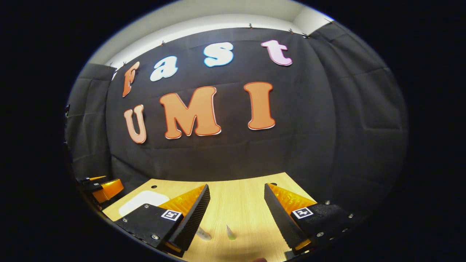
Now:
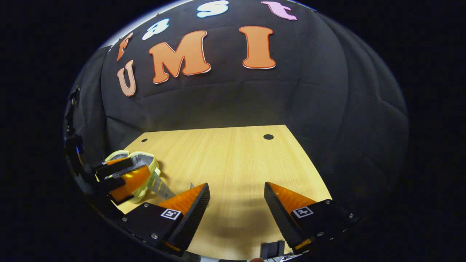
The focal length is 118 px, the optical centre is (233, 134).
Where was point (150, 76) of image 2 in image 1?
[162, 129]
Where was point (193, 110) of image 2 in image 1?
[204, 165]
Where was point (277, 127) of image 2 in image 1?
[279, 175]
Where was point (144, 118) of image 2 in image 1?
[153, 167]
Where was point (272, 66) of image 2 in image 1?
[272, 125]
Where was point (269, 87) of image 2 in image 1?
[270, 143]
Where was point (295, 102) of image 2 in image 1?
[292, 152]
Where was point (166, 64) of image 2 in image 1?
[178, 121]
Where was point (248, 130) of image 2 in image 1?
[255, 181]
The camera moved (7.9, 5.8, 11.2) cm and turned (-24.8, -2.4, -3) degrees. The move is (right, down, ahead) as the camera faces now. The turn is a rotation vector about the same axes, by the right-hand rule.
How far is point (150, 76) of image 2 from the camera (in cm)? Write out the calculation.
Same point in image 1: (162, 129)
Lens distortion: too large to triangulate
Estimated depth: about 50.4 cm
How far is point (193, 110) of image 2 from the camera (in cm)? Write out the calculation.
Same point in image 1: (204, 165)
Lens distortion: too large to triangulate
Estimated depth: about 67.9 cm
